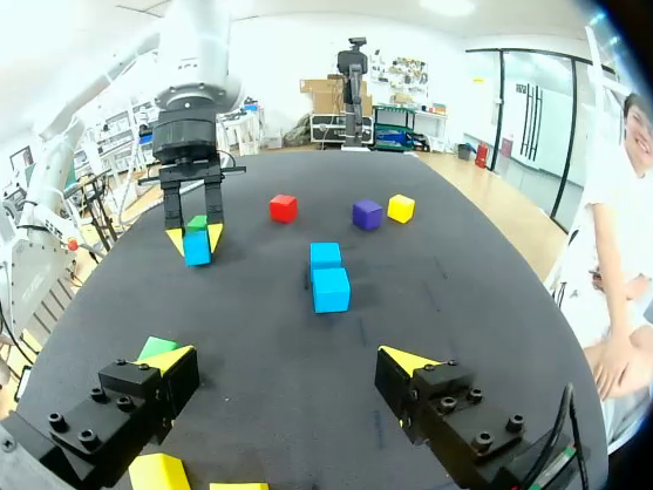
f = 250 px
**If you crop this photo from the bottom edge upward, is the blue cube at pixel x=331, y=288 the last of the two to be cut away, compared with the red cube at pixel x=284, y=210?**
no

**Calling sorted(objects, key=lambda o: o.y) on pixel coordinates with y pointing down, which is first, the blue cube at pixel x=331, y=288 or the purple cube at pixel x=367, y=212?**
the purple cube

